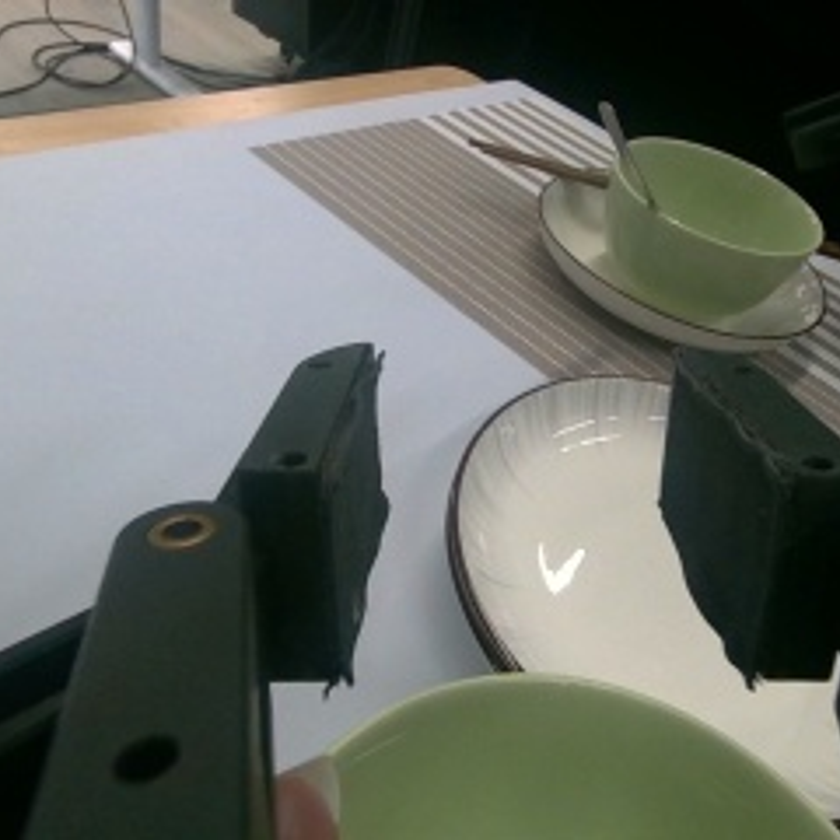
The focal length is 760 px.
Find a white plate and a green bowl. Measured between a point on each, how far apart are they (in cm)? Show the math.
White plate: at (565, 568), depth: about 27.8 cm
Green bowl: at (519, 757), depth: about 15.8 cm
Offset across the image: about 2.9 cm
Depth offset = 27.8 - 15.8 = 12.0 cm
Total distance = sqrt(offset across the image^2 + depth offset^2) = sqrt(2.9^2 + 12.0^2) = 12.3 cm
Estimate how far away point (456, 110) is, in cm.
60.4
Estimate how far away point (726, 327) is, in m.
0.421
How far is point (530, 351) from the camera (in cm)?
39.1
